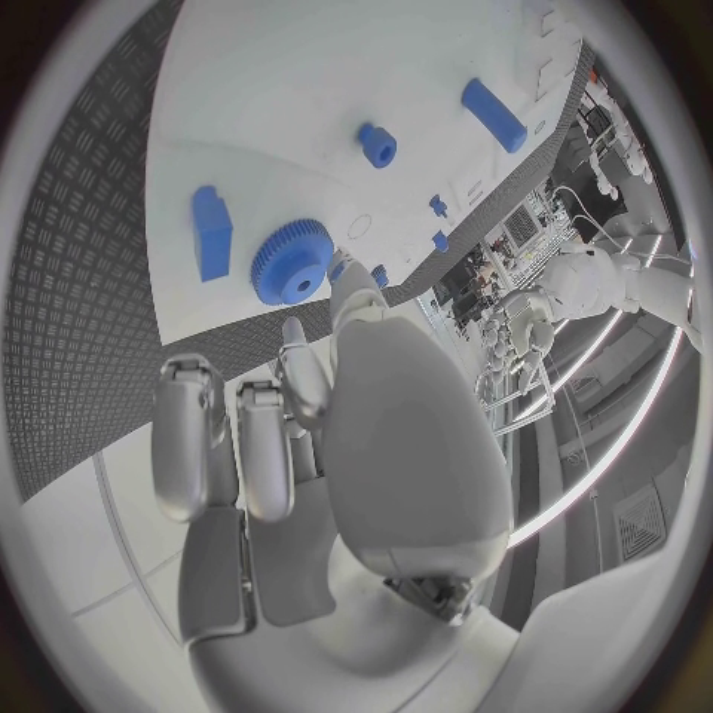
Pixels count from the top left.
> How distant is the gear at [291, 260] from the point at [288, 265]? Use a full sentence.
The segment joining the point at [288, 265] and the gear at [291, 260] has a length of 0.3 cm.
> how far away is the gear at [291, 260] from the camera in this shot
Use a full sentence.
Seen from the camera, the gear at [291, 260] lies at a depth of 11.2 cm.
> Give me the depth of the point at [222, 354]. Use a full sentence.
From the lens, the point at [222, 354] is about 16.7 cm away.
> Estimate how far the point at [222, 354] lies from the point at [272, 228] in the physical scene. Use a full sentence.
The segment joining the point at [272, 228] and the point at [222, 354] has a length of 11.7 cm.
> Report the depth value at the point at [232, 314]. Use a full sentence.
The camera sees the point at [232, 314] at a depth of 13.0 cm.
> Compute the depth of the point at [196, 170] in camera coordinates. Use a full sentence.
The scene depth at the point at [196, 170] is 4.6 cm.
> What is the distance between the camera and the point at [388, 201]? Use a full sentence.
Relative to the camera, the point at [388, 201] sits at a depth of 14.5 cm.
